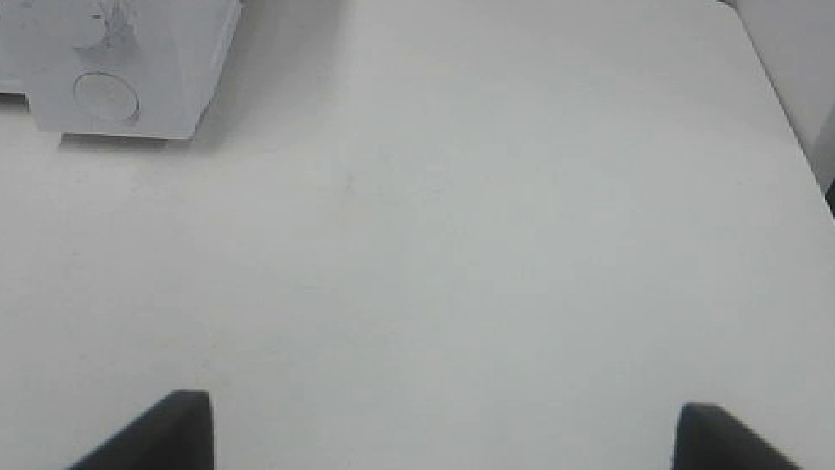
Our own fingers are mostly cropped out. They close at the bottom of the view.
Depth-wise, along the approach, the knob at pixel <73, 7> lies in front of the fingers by 14 inches.
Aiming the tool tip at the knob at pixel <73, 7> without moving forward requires 7 inches to the left and 1 inch up.
